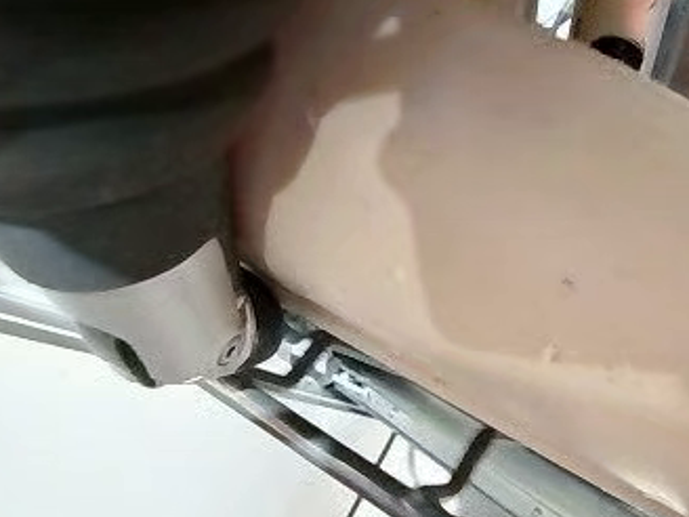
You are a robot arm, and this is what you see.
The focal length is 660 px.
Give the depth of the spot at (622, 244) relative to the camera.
7.4 cm
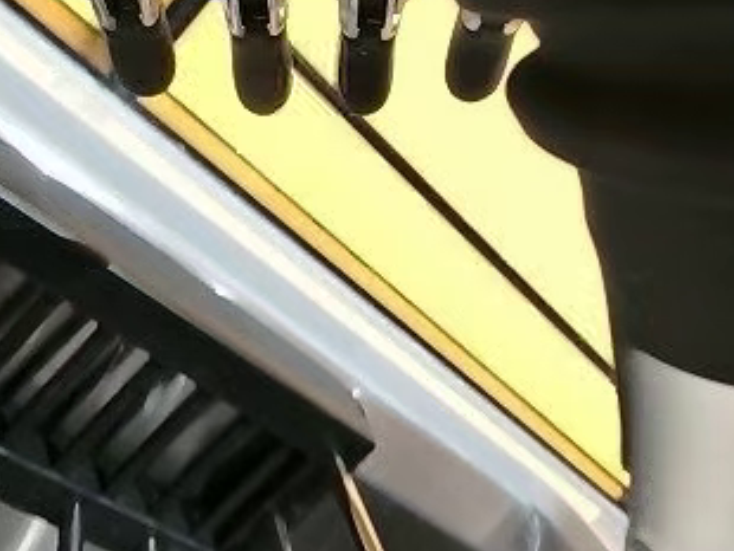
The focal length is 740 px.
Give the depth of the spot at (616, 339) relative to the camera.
7.8 cm
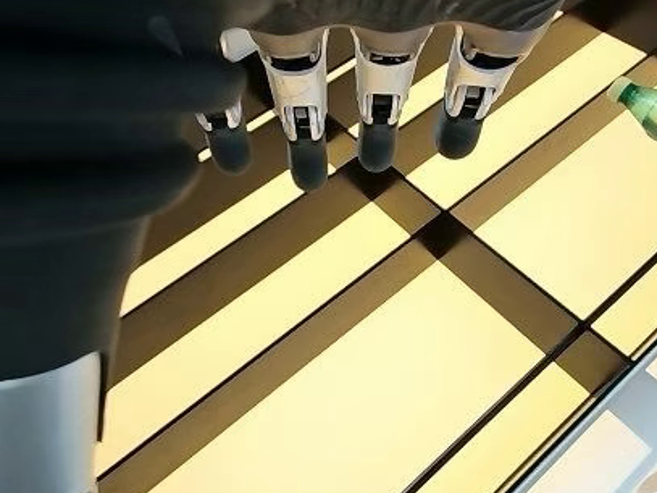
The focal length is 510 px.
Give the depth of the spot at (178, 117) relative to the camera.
6.2 cm
